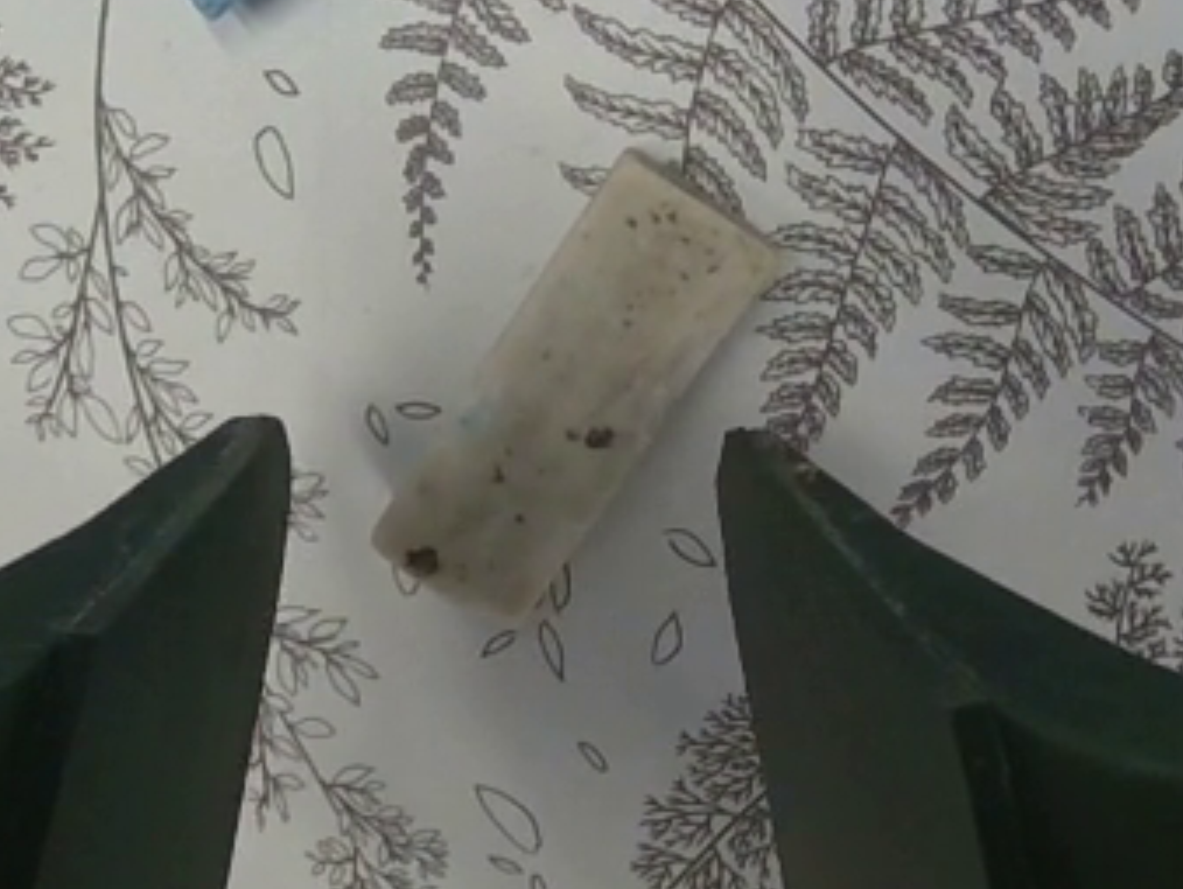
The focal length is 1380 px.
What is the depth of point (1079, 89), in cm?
14.9
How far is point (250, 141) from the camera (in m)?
0.163
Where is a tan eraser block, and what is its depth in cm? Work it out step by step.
Position in the image: (656, 274)
Edge pixels: (439, 585), (707, 204)
Apparent size = sqrt((707 - 439)^2 + (585 - 204)^2) = 466 px
Physical size: about 5.3 cm
Depth = focal length * physical size / apparent size = 1380 * 5.3 / 466 = 15.7 cm
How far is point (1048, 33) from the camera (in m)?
0.149
